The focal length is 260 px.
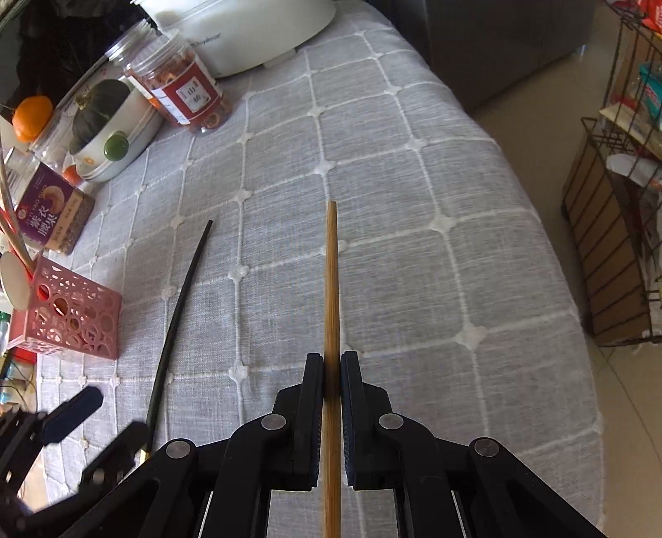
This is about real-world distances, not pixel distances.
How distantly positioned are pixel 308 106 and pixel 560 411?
309 millimetres

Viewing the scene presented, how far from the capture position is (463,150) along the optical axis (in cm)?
19.4

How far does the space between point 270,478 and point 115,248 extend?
318mm

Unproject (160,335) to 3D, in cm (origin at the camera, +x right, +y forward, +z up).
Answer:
(-14.1, 21.8, -4.7)

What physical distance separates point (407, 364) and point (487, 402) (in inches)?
1.98

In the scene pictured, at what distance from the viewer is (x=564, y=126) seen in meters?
0.50

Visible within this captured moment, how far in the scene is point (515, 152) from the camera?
1.652 ft

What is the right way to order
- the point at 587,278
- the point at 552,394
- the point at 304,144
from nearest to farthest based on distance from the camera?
the point at 552,394 → the point at 304,144 → the point at 587,278

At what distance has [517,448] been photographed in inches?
4.73

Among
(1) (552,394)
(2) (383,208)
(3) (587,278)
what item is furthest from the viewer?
(3) (587,278)

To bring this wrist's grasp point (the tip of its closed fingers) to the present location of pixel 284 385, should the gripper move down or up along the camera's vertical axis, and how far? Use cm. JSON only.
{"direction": "down", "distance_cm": 2.9}

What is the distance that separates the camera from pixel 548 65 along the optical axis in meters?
0.57

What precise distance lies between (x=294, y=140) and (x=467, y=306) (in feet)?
0.63

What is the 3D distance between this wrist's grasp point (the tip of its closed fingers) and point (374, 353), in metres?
0.04

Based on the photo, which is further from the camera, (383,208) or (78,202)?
(78,202)

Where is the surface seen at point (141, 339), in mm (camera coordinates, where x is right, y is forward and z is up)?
(-166, 223, -54)

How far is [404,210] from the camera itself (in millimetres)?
192

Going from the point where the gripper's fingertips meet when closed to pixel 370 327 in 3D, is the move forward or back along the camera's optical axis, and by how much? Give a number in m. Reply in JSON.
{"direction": "forward", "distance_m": 0.043}

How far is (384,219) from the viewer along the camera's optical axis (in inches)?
7.62

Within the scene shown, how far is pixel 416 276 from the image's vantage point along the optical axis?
175mm

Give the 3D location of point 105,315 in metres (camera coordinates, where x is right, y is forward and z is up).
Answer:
(-0.211, 0.224, -0.035)

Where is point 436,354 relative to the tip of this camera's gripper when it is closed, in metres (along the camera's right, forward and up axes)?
(0.056, 0.026, -0.005)

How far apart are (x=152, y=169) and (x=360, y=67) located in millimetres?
263

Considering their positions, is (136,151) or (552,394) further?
(136,151)

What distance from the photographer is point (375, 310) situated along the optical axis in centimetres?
17.5

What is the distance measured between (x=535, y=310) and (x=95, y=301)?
34.0cm

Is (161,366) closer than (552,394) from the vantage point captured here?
No
